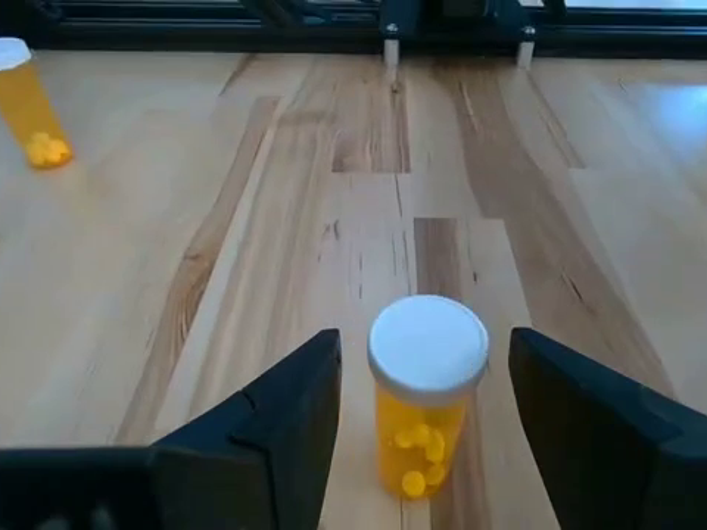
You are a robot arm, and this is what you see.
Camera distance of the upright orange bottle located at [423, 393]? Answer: 3.7 inches
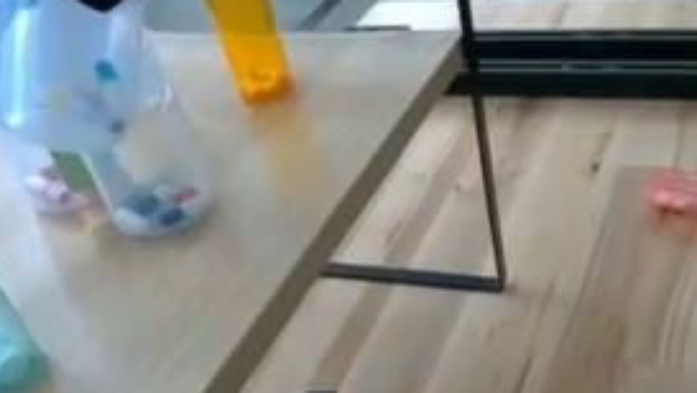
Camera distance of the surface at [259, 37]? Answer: 13.6 inches
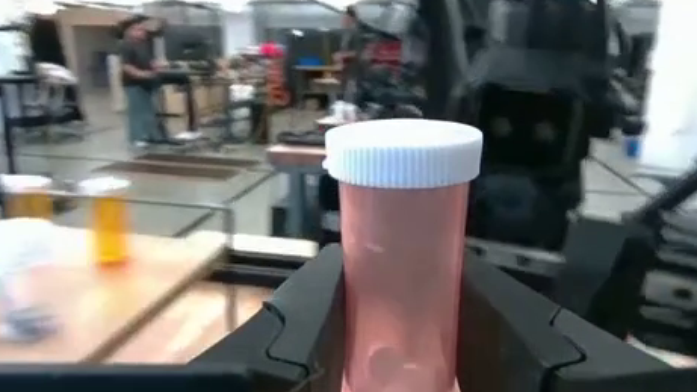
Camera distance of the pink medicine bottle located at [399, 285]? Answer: 3.3 inches
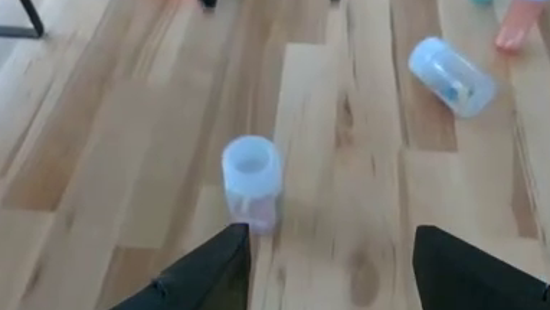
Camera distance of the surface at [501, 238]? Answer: 11.2 inches
